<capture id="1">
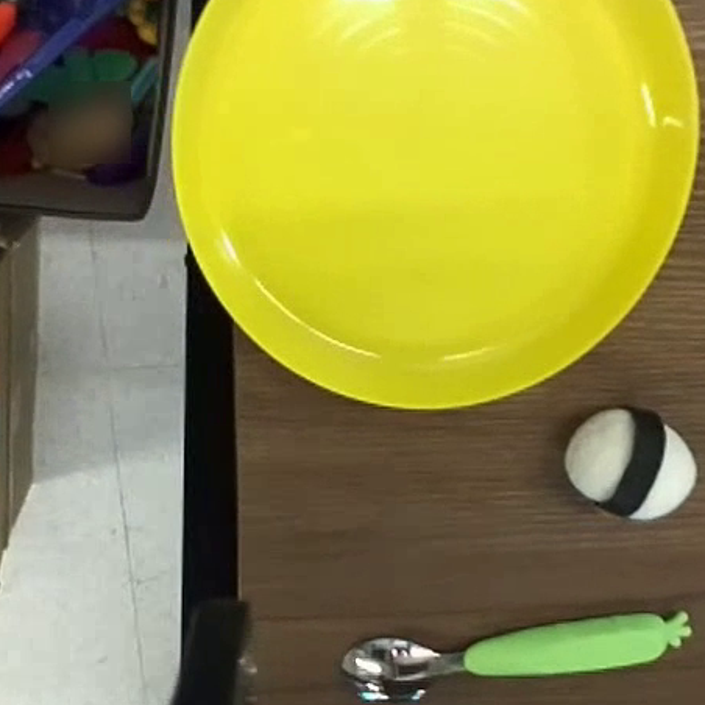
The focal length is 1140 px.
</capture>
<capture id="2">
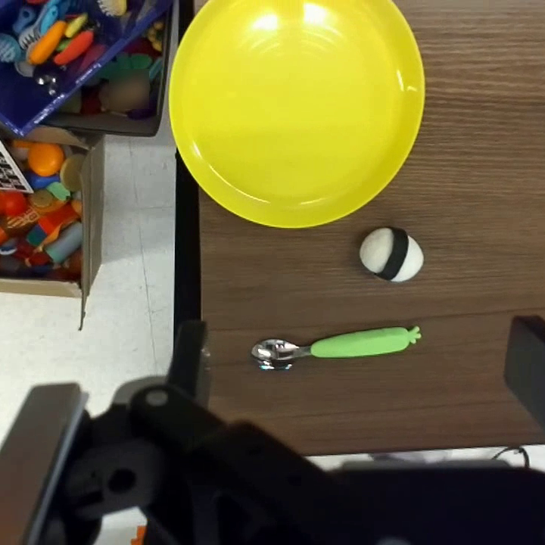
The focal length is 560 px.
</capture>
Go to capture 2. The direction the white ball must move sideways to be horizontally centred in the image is left.
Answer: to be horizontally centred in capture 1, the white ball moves left.
